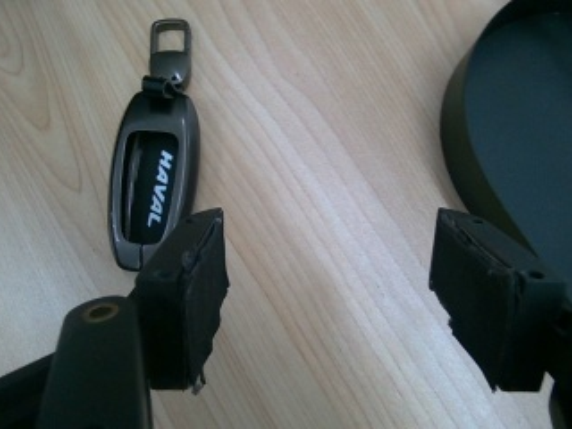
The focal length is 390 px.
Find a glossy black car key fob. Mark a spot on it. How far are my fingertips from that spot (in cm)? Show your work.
Where the fingertips would meet: at (326, 236), depth ≈ 11.2 cm
Glossy black car key fob: at (156, 156), depth ≈ 18.4 cm
Ahead = object depth − fingertip depth = 18.4 − 11.2 = 7.2 cm
Right of the fingertips ≈ -7.5 cm
Down from the fingertips ≈ -3.4 cm
Total distance = √(ahead² + right² + down²) = √(7.2² + (-7.5)² + (-3.4)²) = 10.9 cm
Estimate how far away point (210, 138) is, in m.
0.203
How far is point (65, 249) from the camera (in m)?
0.191
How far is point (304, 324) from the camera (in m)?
0.186
